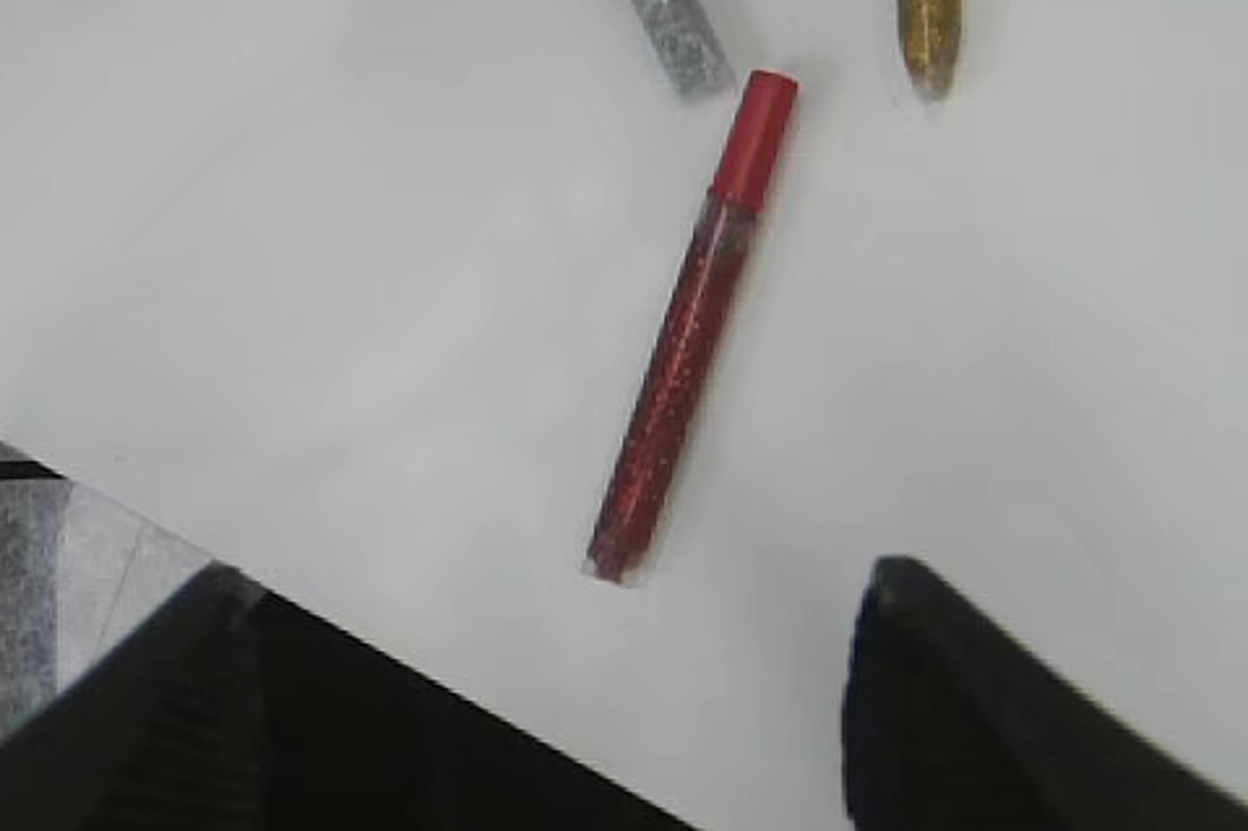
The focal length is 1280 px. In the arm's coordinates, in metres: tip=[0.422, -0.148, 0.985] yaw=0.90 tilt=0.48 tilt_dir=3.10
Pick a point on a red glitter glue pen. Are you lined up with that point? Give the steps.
Red glitter glue pen: pixel (723, 238)
Spot straight below the gripper: (769, 397)
Gap right in the image ≈ -0.010 m
Gap up in the image ≈ 0.039 m
Image right, in the arm's axes = (cos(yaw), sin(yaw)) = (cos(0.90), sin(0.90)) = (0.622, 0.783)
Image up, in the arm's axes = (-sin(yaw), cos(yaw)) = (-0.783, 0.622)
Move = gap right × image right + gap up × image up = -0.010 × (0.622, 0.783) + 0.039 × (-0.783, 0.622) = (-0.037, 0.016) m
Goal = tip + move = (0.422, -0.148) + (-0.037, 0.016) = (0.385, -0.132) m
Distance to move = √((-0.037)² + 0.016²) = 0.040 m
Lined up (within 0.02 m)? 0.040 ≥ 0.02, so no
